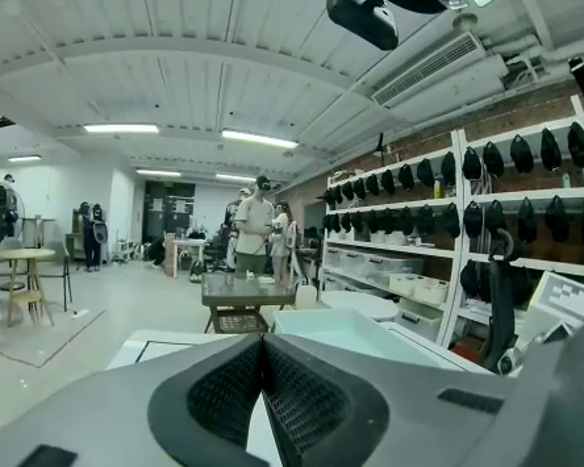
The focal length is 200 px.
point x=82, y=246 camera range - 3.2 metres
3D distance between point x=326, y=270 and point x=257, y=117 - 2.9 metres
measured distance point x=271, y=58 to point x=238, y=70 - 0.5 metres
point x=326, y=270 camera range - 3.3 metres
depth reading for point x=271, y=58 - 1.7 metres
